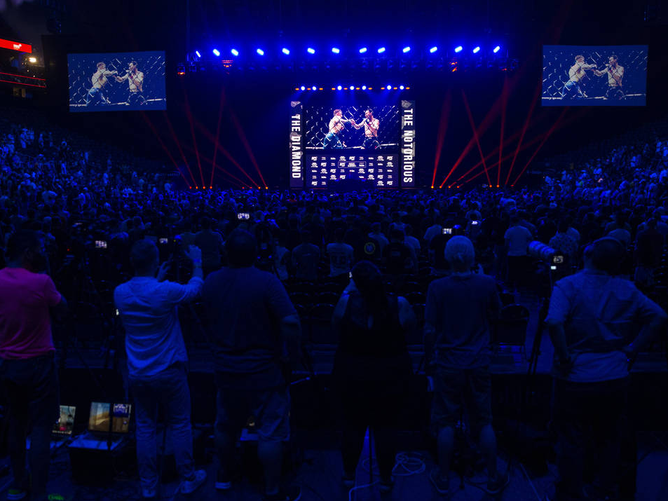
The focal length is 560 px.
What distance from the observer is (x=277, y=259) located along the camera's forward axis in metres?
8.30

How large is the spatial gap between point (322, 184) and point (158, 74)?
8.78 m

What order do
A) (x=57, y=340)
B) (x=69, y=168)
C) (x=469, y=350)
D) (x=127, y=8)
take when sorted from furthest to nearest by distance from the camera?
(x=127, y=8) > (x=69, y=168) > (x=57, y=340) > (x=469, y=350)

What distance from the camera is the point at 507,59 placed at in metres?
20.4

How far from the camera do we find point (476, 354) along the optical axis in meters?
3.57

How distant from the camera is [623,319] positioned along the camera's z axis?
327cm

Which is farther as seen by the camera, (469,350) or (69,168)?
(69,168)

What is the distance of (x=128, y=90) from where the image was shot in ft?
79.5

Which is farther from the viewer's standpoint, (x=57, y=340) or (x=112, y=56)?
(x=112, y=56)

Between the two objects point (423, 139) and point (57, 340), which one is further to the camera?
point (423, 139)

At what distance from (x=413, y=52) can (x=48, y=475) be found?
66.7 feet

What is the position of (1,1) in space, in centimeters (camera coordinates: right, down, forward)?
(-1803, -1348, 3054)

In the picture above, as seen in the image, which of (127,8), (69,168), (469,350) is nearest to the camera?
(469,350)

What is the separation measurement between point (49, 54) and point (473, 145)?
21.4 m

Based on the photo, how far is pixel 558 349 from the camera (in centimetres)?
326

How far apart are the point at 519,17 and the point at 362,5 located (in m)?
7.38

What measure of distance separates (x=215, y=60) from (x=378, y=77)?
7.77 m

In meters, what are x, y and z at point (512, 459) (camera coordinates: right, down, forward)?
(1.37, 1.60, 4.31)

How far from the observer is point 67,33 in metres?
30.3

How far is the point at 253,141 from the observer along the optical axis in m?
27.8

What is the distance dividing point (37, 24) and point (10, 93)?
429cm

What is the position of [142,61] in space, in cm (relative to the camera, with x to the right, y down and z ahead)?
(-815, -807, 2397)

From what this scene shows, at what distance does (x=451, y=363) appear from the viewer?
359cm
